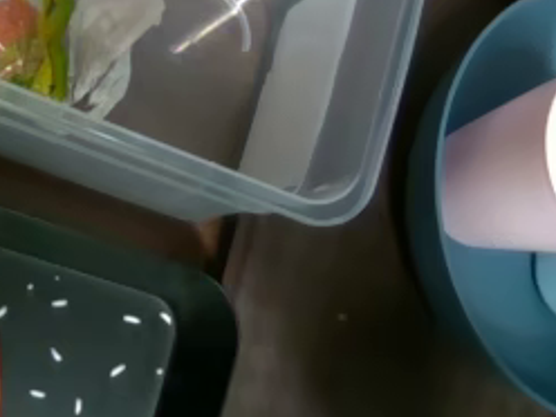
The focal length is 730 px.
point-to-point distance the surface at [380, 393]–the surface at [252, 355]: 7 cm
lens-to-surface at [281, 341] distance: 32 cm
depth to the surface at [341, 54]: 28 cm
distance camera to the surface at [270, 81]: 33 cm
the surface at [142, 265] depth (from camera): 28 cm
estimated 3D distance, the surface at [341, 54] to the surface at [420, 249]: 10 cm
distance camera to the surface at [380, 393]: 35 cm
